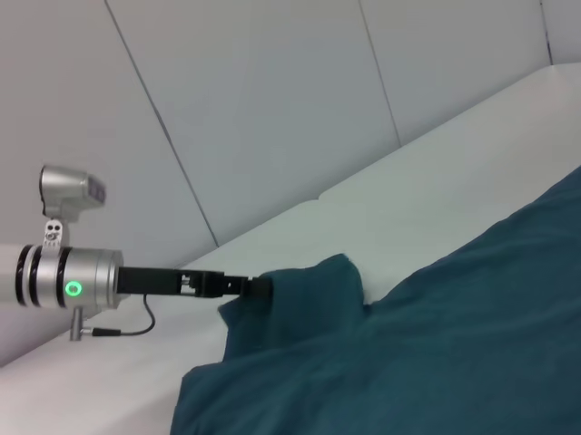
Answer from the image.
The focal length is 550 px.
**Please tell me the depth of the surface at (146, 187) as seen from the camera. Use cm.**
~83 centimetres

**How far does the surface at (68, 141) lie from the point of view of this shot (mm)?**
~768 millimetres

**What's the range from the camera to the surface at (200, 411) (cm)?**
~48 centimetres

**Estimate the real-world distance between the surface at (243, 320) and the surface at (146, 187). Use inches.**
~14 inches

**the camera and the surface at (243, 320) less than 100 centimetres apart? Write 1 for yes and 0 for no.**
1

